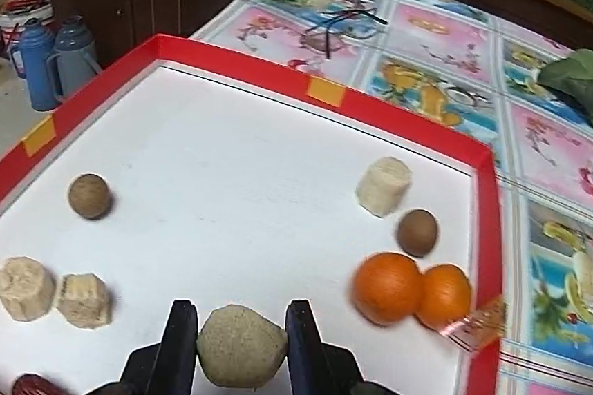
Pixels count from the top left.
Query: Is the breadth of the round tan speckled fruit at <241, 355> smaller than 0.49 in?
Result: No.
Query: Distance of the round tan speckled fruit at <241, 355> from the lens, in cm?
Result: 11.5 cm, roughly.
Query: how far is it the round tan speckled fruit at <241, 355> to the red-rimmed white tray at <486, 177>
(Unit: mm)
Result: About 214 mm.
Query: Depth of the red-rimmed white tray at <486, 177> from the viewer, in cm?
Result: 24.5 cm, roughly.
